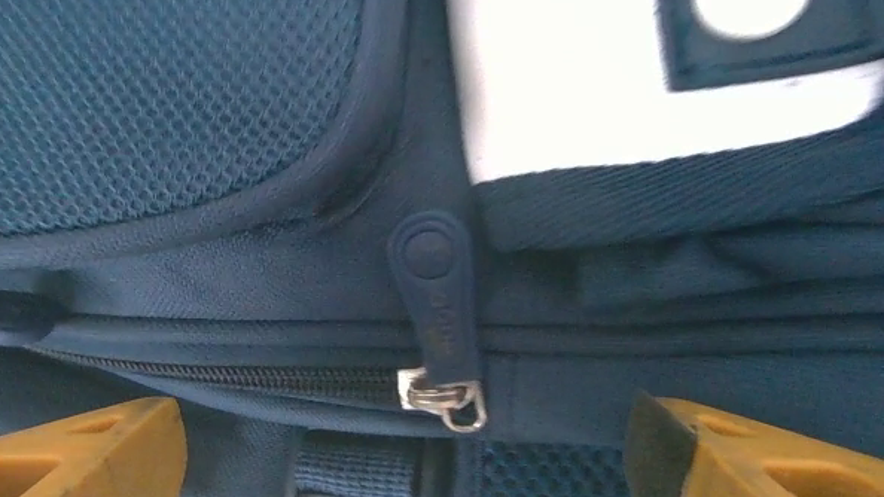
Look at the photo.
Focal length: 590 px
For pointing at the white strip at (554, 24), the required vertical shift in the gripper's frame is up.
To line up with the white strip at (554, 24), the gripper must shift right.
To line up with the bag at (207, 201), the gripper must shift left.
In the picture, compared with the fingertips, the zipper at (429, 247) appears higher.
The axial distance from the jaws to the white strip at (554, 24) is 2.3 centimeters.
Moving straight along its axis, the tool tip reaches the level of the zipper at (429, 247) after 1.2 centimeters.
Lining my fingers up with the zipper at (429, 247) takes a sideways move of 0.3 centimeters right.
